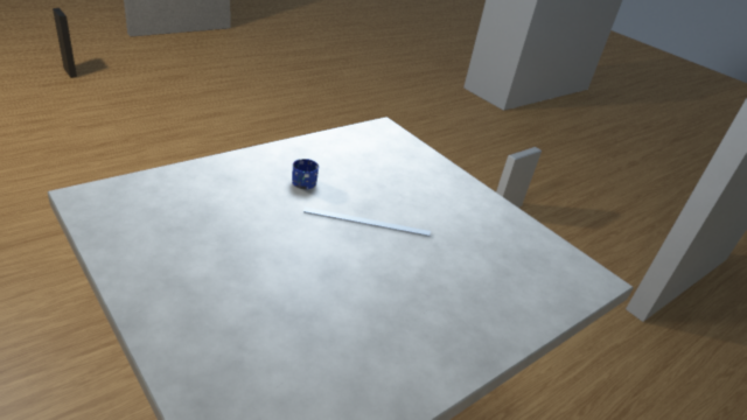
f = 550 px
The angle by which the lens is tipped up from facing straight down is 55°.
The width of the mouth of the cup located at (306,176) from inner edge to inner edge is 5 centimeters.
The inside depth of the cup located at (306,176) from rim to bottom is 3 centimeters.
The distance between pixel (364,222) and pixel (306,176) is 14 centimeters.
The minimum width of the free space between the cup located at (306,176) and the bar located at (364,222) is 6 centimeters.
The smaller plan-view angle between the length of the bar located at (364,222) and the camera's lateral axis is 7°.
